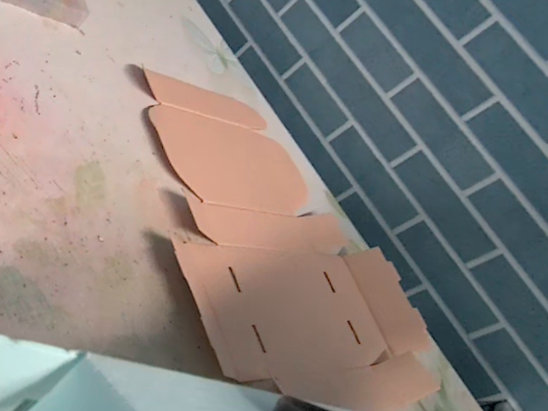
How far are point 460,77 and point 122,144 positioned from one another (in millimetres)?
424

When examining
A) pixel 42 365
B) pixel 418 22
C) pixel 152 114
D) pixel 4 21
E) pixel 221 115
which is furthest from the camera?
pixel 418 22

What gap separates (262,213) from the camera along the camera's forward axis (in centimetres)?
57.9

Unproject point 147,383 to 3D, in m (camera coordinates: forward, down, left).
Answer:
(0.131, 0.038, 0.028)

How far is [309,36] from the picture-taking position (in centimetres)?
79.3

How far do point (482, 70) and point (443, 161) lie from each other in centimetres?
9.8

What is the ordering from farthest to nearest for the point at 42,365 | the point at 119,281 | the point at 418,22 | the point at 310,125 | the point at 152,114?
the point at 310,125
the point at 418,22
the point at 152,114
the point at 119,281
the point at 42,365

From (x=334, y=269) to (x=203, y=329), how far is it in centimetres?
23.4

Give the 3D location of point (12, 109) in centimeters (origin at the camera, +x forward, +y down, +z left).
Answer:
(37.1, -6.2, 17.8)

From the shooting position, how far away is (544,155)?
0.730 m

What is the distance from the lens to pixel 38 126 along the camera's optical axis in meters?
0.386

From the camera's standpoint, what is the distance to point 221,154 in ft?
1.896

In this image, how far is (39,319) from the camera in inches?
12.03

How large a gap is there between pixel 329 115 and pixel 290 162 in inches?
5.88

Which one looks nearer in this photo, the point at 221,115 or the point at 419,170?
the point at 221,115

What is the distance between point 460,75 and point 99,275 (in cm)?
51.0

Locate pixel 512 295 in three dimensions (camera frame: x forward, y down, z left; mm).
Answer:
(764, 86, -229)

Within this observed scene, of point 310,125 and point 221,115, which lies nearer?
point 221,115

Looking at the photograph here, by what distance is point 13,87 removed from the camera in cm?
38.4

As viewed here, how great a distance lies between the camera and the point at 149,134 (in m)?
0.498

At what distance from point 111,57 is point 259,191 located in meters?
0.191

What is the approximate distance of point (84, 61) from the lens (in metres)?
0.476
